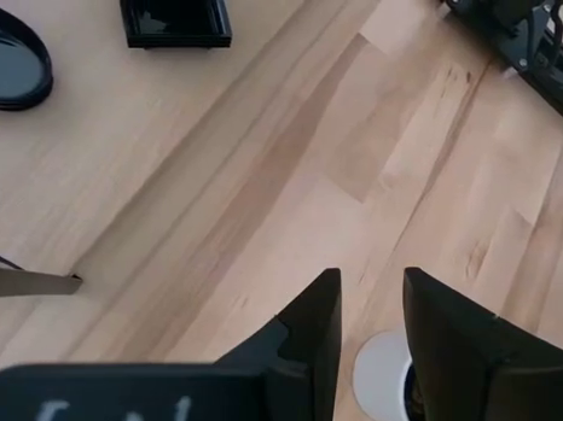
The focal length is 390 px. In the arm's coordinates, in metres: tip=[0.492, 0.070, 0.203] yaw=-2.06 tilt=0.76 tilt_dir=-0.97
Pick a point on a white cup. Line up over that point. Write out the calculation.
White cup: at (379, 380)
Going straight down, the gripper lands at: (242, 324)
Offset right in the image ≈ 0.090 m
Offset up in the image ≈ -0.038 m
Image right, in the arm's axes = (cos(yaw), sin(yaw)) = (cos(-2.06), sin(-2.06)) = (-0.470, -0.883)
Image up, in the arm's axes = (-sin(yaw), cos(yaw)) = (0.883, -0.470)
Move = offset right × image right + offset up × image up = 0.090 × (-0.470, -0.883) + (-0.038) × (0.883, -0.470) = (-0.076, -0.062) m
New position = tip + move = (0.492, 0.070) + (-0.076, -0.062) = (0.416, 0.008) m
Distance to move = √((-0.076)² + (-0.062)²) = 0.098 m
Already lined up (within 0.02 m)? 0.098 ≥ 0.02, so no
